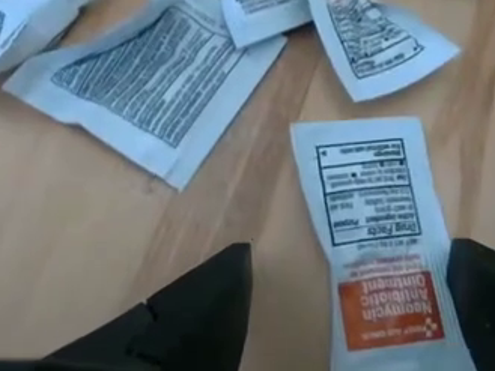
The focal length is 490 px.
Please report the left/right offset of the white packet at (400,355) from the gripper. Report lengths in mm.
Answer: right 10 mm
